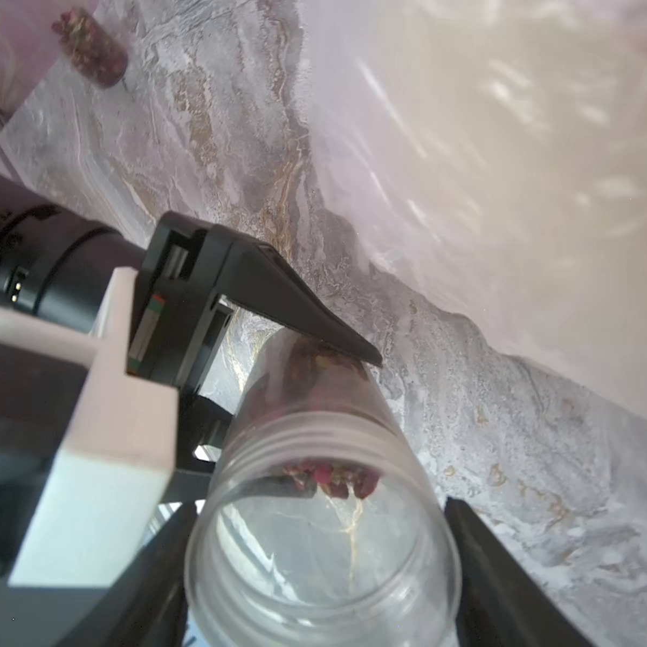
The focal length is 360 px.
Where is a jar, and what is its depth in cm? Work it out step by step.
Location: (95, 52)
Edges: (72, 65), (106, 31)
Span in pixels = sqrt((106 - 72)^2 + (65 - 31)^2) = 48 px
Real span ≈ 5.0 cm
Depth = focal length * real span / span in pixels = 360 * 5.0 / 48 = 37.5 cm
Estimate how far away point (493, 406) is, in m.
0.288
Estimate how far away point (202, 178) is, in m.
0.382
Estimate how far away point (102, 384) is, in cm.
7.8
